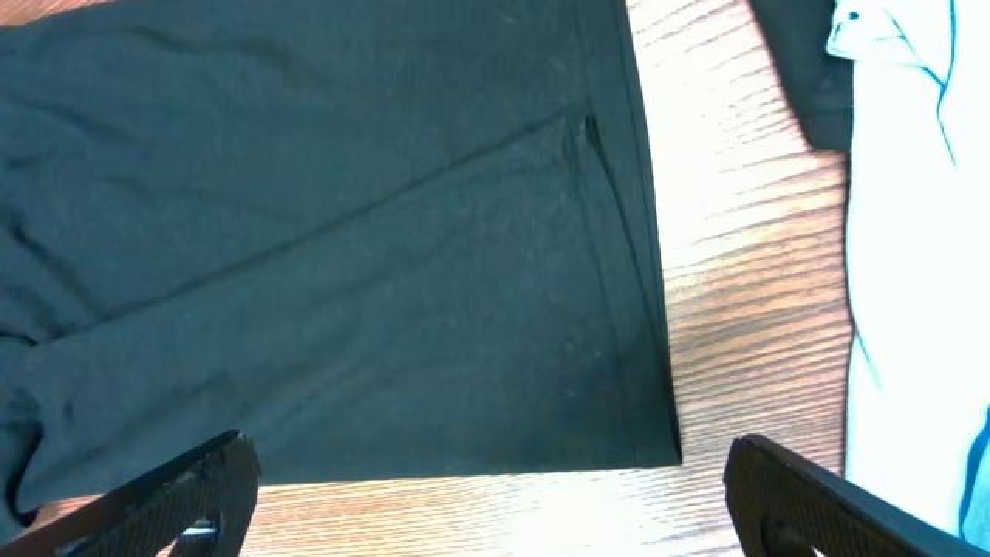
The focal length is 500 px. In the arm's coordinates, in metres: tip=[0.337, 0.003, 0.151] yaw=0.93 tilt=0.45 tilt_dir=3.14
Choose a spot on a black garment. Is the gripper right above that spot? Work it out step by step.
Black garment: at (795, 22)
Going straight down, the gripper lands at: (582, 324)
Gap right in the picture ≈ 0.087 m
Gap up in the picture ≈ 0.133 m
Picture right, in the arm's axes = (cos(yaw), sin(yaw)) = (cos(0.93), sin(0.93)) = (0.598, 0.802)
Picture up, in the arm's axes = (-sin(yaw), cos(yaw)) = (-0.802, 0.598)
Move = gap right × picture right + gap up × picture up = 0.087 × (0.598, 0.802) + 0.133 × (-0.802, 0.598) = (-0.055, 0.149) m
Target = tip + move = (0.337, 0.003) + (-0.055, 0.149) = (0.282, 0.152) m
Distance to move = √((-0.055)² + 0.149²) = 0.159 m
Lined up (within 0.02 m)? 0.159 ≥ 0.02, so no
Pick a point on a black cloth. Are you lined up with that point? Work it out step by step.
Black cloth: at (331, 254)
Going straight down, the gripper lands at: (582, 324)
Gap right in the picture ≈ -0.144 m
Gap up in the picture ≈ 0.032 m
Picture right, in the arm's axes = (cos(yaw), sin(yaw)) = (cos(0.93), sin(0.93)) = (0.598, 0.802)
Picture up, in the arm's axes = (-sin(yaw), cos(yaw)) = (-0.802, 0.598)
Move = gap right × picture right + gap up × picture up = -0.144 × (0.598, 0.802) + 0.032 × (-0.802, 0.598) = (-0.112, -0.096) m
Target = tip + move = (0.337, 0.003) + (-0.112, -0.096) = (0.225, -0.093) m
Distance to move = √((-0.112)² + (-0.096)²) = 0.148 m
Lined up (within 0.02 m)? 0.148 ≥ 0.02, so no
